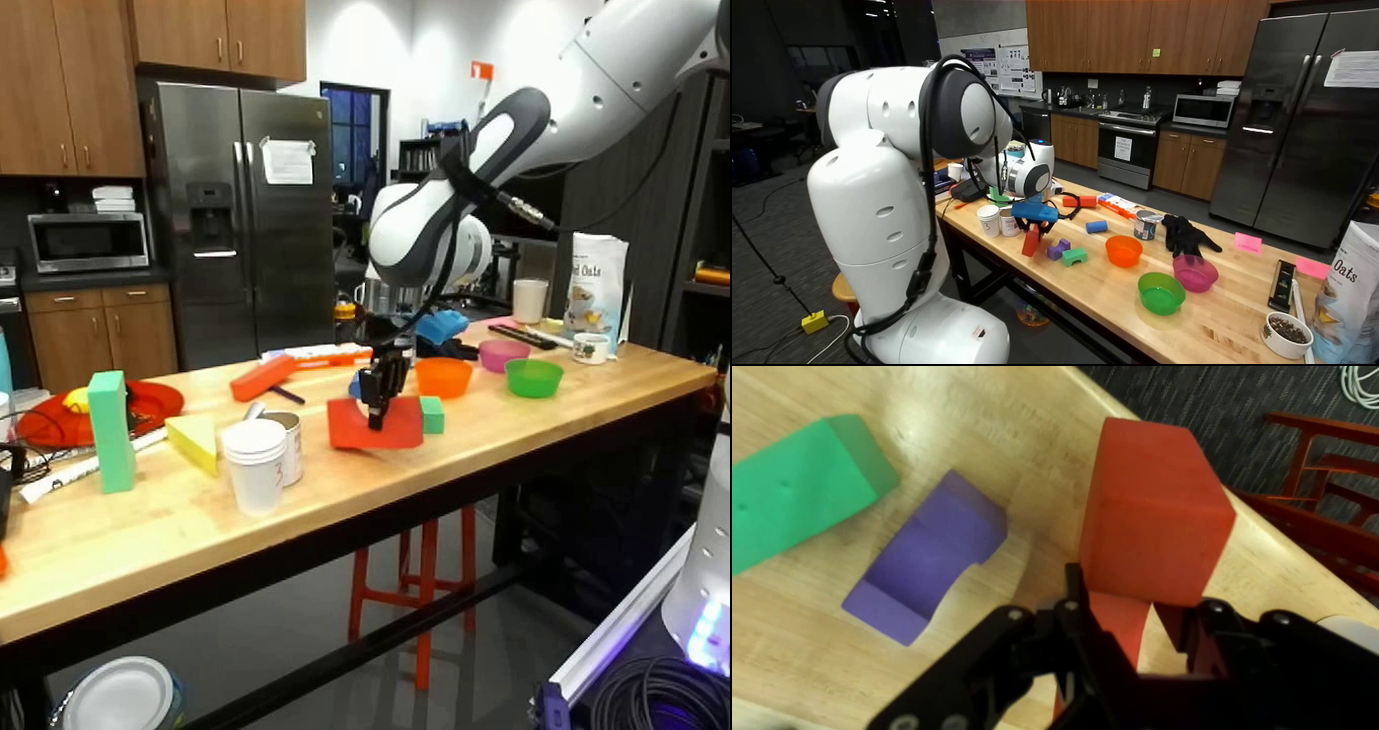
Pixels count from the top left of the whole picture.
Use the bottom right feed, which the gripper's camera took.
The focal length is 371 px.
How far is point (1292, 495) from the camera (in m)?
1.177
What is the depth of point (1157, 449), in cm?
13.5
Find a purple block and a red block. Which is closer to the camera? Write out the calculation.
Purple block: pixel (928, 552), depth ≈ 16.8 cm
Red block: pixel (1157, 528), depth ≈ 11.0 cm
Compare the depths: 11.0 < 16.8
Answer: red block
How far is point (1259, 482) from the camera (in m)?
1.355
